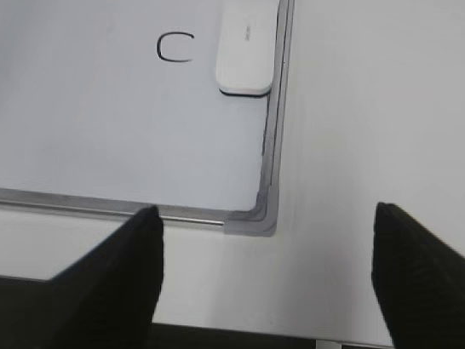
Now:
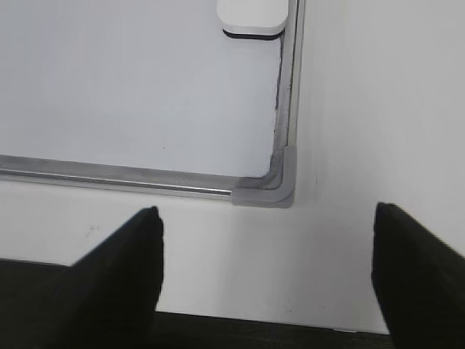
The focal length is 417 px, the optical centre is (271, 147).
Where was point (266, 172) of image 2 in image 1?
[253, 207]
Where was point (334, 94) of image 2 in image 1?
[310, 143]
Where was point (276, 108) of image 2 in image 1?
[262, 154]
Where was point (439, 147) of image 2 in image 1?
[397, 188]
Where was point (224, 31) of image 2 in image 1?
[220, 90]
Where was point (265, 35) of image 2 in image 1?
[254, 94]
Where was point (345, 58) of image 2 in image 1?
[320, 113]
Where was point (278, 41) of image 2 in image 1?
[265, 99]
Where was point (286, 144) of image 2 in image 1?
[270, 184]
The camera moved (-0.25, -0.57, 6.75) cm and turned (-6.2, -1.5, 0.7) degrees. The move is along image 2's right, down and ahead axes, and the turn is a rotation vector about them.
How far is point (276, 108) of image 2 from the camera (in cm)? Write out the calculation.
Same point in image 1: (262, 154)
Lens distortion: small
Without the rotation = (262, 154) rotated by (6.2, 1.5, -0.7) degrees = (273, 109)
Parallax in x = 273 - 276 = -3 px, too small to triangulate
Estimated depth: about 33.9 cm
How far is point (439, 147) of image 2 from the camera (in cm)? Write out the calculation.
Same point in image 1: (397, 188)
Lens distortion: small
Without the rotation = (397, 188) rotated by (6.2, 1.5, -0.7) degrees = (409, 141)
Parallax in x = 409 - 439 = -30 px
Pixels from centre = 409 - 271 = 138 px
Depth = (focal length * move right - pixels from centre * move ahead) / parallax = (417 * (-0.25) - 138 * 6.75) / (-30) = (-104.25 - 931.5) / (-30) = -1035.75 / (-30) = 34.5 cm
